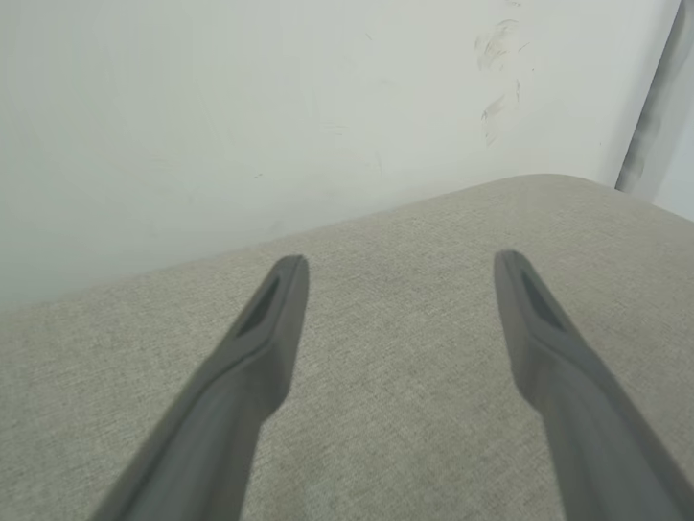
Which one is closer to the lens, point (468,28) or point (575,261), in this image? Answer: Point (575,261), I think.
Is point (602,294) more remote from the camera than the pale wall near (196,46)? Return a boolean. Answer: false
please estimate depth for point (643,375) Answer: About 9.4 inches.
